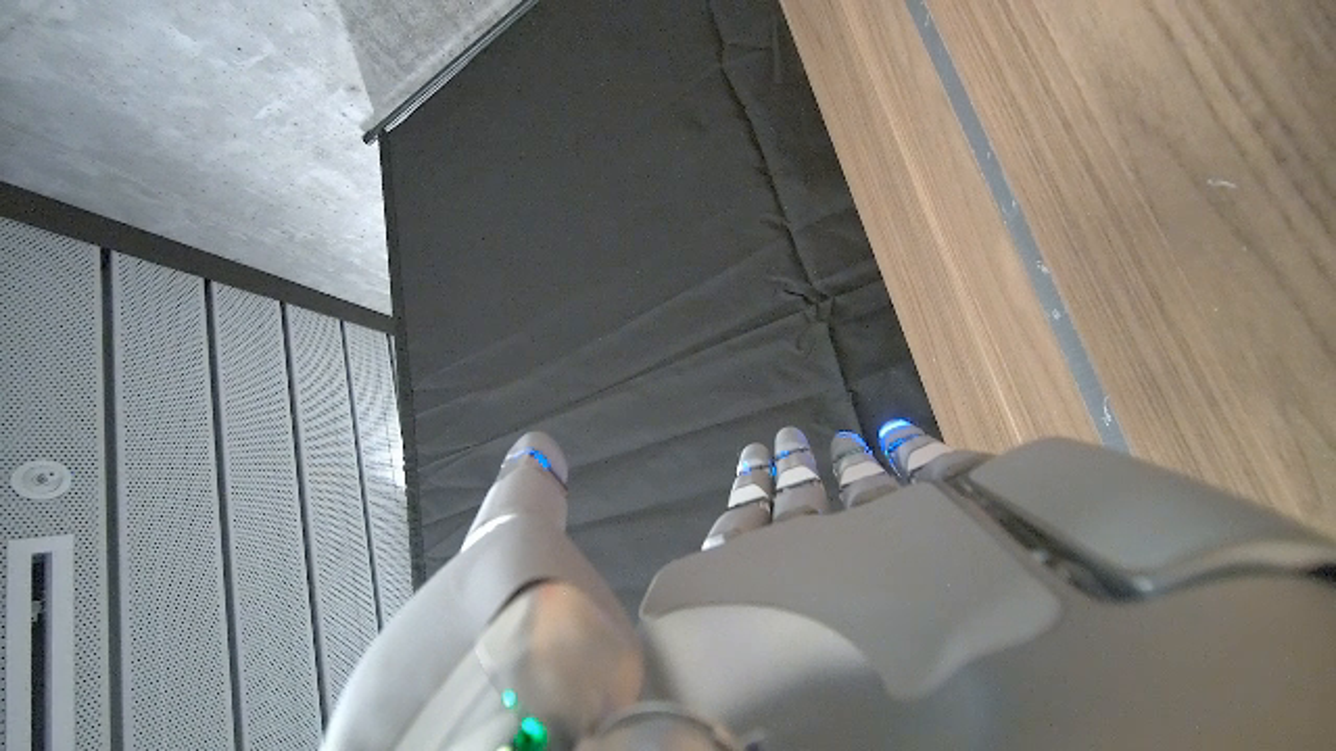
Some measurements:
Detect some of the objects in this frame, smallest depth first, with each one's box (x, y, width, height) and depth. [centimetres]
wooden panel: [783, 0, 313, 451], 32.3 cm
black fabric curtain: [382, 0, 553, 611], 76.3 cm

